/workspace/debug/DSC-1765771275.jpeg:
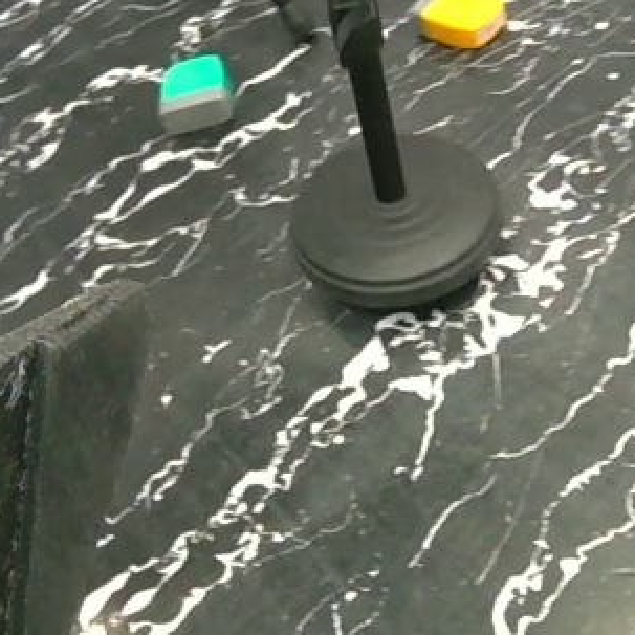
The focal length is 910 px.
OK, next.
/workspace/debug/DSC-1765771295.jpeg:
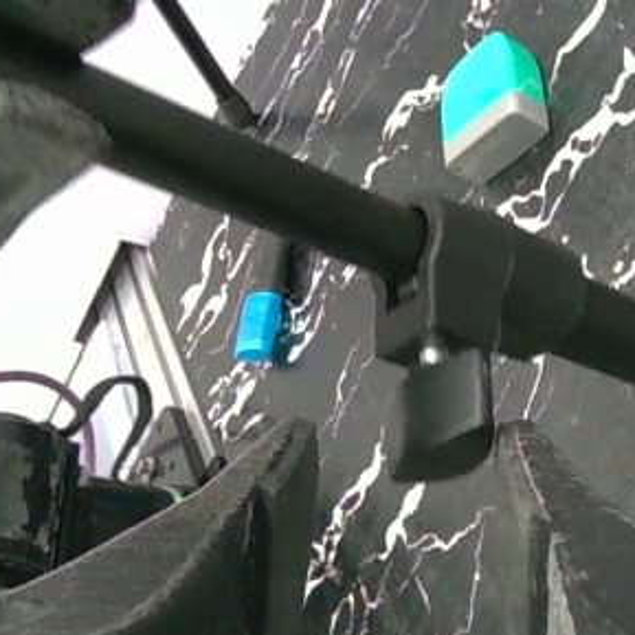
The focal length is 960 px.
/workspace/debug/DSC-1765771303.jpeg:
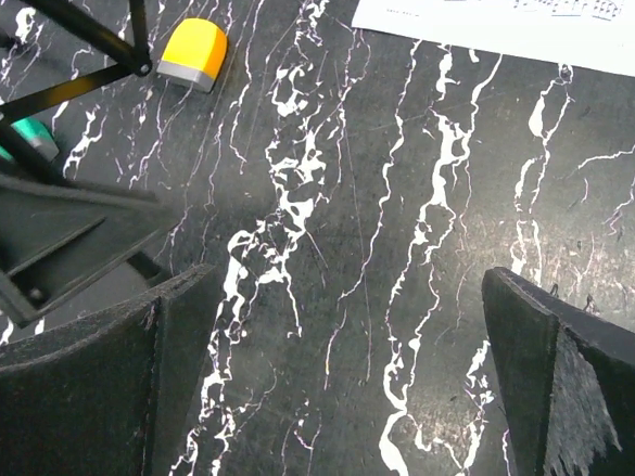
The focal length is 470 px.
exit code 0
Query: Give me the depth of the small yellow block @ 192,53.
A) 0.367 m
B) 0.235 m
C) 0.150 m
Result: A
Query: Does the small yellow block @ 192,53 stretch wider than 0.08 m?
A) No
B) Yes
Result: A
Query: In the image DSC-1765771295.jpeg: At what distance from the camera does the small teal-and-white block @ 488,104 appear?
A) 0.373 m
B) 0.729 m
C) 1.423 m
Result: A
